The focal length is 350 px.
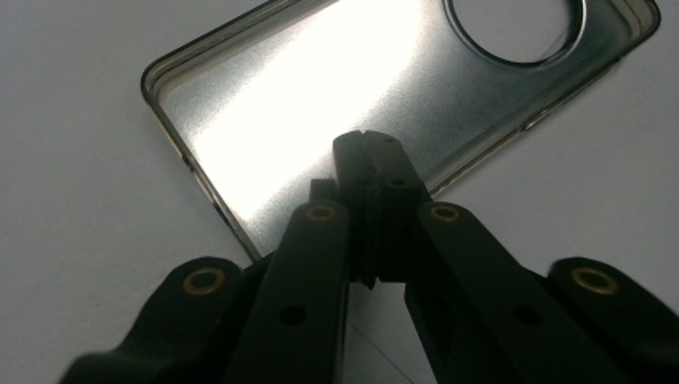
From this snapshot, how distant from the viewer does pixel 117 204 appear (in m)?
0.102

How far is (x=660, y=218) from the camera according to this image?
125mm

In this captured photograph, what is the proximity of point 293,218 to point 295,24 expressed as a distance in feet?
0.249

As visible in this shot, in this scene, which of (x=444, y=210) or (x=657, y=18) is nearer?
(x=444, y=210)

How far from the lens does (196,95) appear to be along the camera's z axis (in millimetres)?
110

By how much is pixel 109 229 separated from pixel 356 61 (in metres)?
0.094

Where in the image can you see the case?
[321, 96]

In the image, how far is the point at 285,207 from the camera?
4.27 inches

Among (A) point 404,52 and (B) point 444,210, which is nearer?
(B) point 444,210

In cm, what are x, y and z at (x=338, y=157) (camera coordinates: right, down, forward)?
(0.0, -1.0, 9.6)

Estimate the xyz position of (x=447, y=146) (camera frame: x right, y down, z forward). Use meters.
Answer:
(0.037, -0.016, 0.119)

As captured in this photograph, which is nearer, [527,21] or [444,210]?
[444,210]

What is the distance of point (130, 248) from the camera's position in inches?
3.96

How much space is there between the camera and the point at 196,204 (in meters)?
0.105

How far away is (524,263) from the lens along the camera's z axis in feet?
0.381

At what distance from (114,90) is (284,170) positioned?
5.8 centimetres

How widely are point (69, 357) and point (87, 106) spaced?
7.2cm

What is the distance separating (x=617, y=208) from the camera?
12.4 cm
